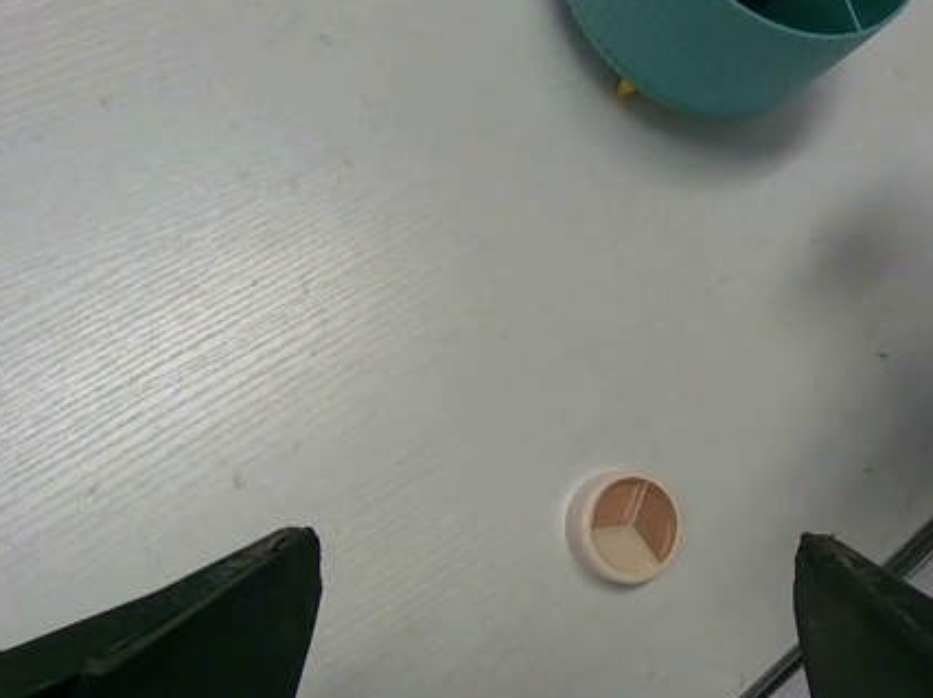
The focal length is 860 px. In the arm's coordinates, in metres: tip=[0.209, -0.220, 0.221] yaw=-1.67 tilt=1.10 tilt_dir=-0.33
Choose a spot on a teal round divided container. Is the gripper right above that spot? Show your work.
Teal round divided container: pixel (704, 51)
Where the gripper would land: (354, 575)
Gap right in the image ≈ 0.117 m
Gap up in the image ≈ 0.212 m
Image right, in the arm's axes = (cos(yaw), sin(yaw)) = (cos(-1.67), sin(-1.67)) = (-0.099, -0.995)
Image up, in the arm's axes = (-sin(yaw), cos(yaw)) = (0.995, -0.099)
Move = gap right × image right + gap up × image up = 0.117 × (-0.099, -0.995) + 0.212 × (0.995, -0.099) = (0.199, -0.137) m
New position = tip + move = (0.209, -0.220) + (0.199, -0.137) = (0.408, -0.357) m
Length of the move = √(0.199² + (-0.137)²) = 0.242 m
Lined up (within 0.02 m)? 0.242 ≥ 0.02, so no
